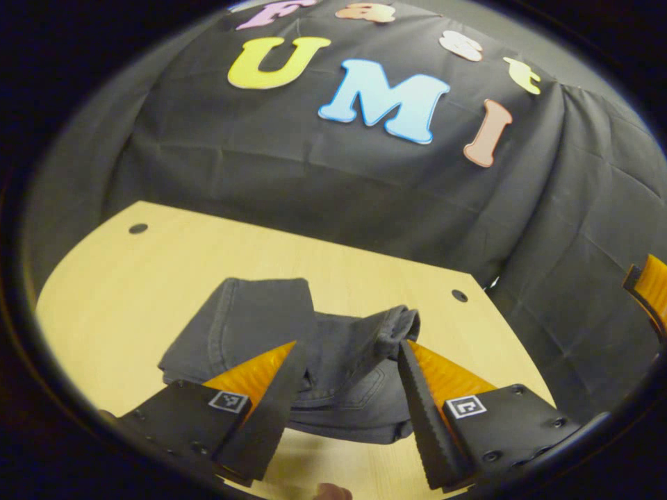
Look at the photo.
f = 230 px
Camera-wise, the point at (360, 223) or the point at (166, 222), which is closer? Use a full sentence.

The point at (360, 223) and the point at (166, 222) differ in depth, and the closer of them is the point at (166, 222).

At what distance from the camera does the point at (453, 326) appear? Use a full sentence.

From the lens, the point at (453, 326) is about 40.6 centimetres away.

The jeans @ (301, 360) or the point at (294, 226): which one is nearer the camera? Use a full sentence.

Looking at the jeans @ (301, 360) and the point at (294, 226), what sits nearer the lens is the jeans @ (301, 360).

From the camera, how far is the point at (483, 247)? Use a full sentence.

The photo places the point at (483, 247) at a depth of 74.3 centimetres.

Is it the case that the point at (493, 212) lies farther from the camera than the point at (460, 124)? Return a boolean.

True

